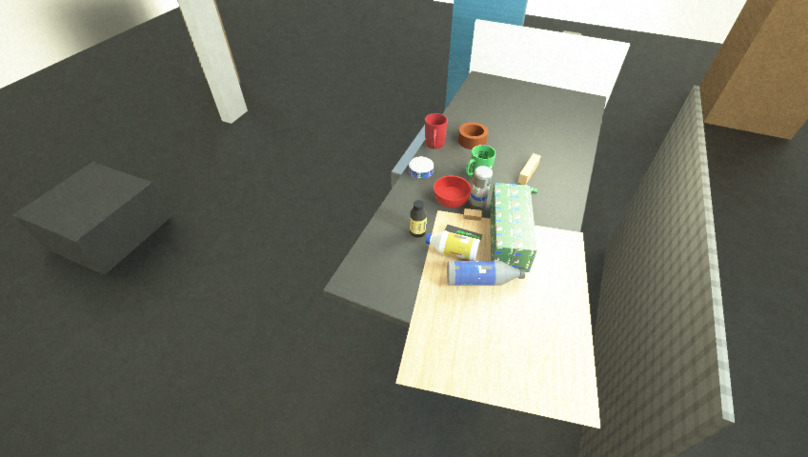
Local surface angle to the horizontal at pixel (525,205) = 0 deg
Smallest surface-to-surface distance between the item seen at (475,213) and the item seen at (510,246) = 2.8cm
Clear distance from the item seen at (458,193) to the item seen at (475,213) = 2.0cm
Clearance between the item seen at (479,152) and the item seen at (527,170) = 9.2cm
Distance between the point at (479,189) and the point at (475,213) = 7.4cm
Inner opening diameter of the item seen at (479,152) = 7.4cm
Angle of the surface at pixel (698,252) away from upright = 0 deg
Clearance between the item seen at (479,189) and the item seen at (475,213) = 2.4cm
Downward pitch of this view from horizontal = 47 deg
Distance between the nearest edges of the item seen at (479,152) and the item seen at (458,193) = 3.7cm
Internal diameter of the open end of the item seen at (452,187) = 11.2cm
